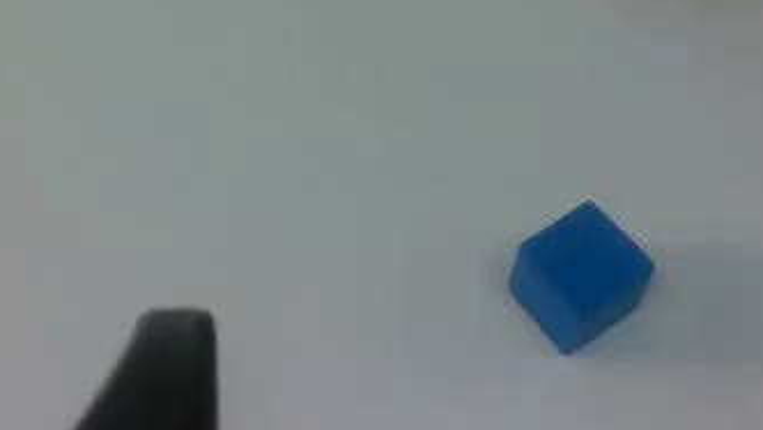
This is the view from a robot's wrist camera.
### Suppose two copies of the small blue cube located at x=580, y=277 slid sideways at the same speed in opposite directions. Which way, right or left, is the one that exits the photo last going?
left

### If you had to point to where the small blue cube located at x=580, y=277 isn't, would you point left or right of centre?
left

